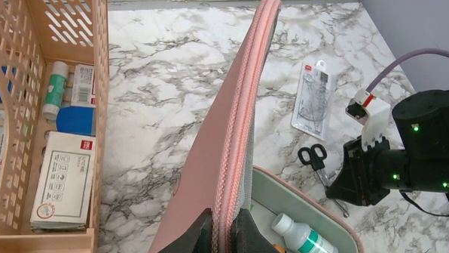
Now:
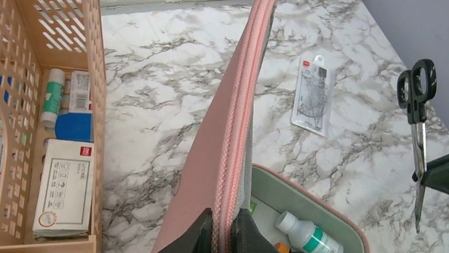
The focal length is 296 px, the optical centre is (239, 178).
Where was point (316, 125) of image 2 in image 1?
[315, 129]
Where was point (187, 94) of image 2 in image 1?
[190, 92]
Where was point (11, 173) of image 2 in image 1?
[11, 163]
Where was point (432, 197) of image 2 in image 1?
[427, 205]
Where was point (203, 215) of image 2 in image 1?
on the gripper
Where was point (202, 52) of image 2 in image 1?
[205, 52]
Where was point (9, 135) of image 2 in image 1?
[11, 125]
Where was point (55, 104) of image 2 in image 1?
[57, 97]
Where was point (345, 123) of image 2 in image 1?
[344, 128]
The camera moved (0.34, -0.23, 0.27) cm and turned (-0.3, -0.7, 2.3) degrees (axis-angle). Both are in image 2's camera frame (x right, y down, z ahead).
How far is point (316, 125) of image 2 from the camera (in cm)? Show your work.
Same point in image 1: (315, 129)
Lens distortion: small
Without the rotation = (315, 129) rotated by (0.3, 0.7, -2.3) degrees = (317, 124)
Disparity in x = 317 - 316 = 1 px, too small to triangulate
Estimated depth ≈ 56.1 cm
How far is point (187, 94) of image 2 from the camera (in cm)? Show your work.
Same point in image 1: (190, 92)
Lens distortion: small
Without the rotation = (190, 92) rotated by (0.3, 0.7, -2.3) degrees = (190, 92)
Disparity in x = 190 - 187 = 3 px, too small to triangulate
Estimated depth ≈ 48.6 cm
